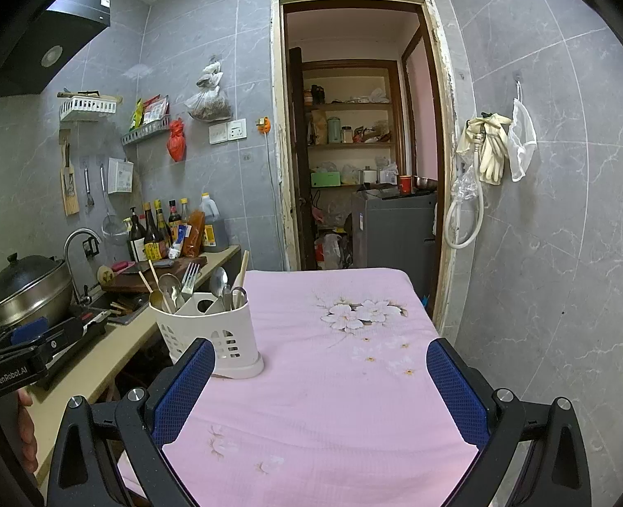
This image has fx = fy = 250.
From where this photo was taken, how far away is point 468,418? [cm] A rough figure will do. 6 cm
So which is further, point 410,390 or point 444,417? Point 410,390
Need depth of point 345,322 from the camera. [cm] A rough figure will do. 50 cm
ok so point 443,465 and point 231,146, which one is further away from the camera in this shot Point 231,146
Estimate depth: point 225,416. [cm] A rough figure will do. 28 cm
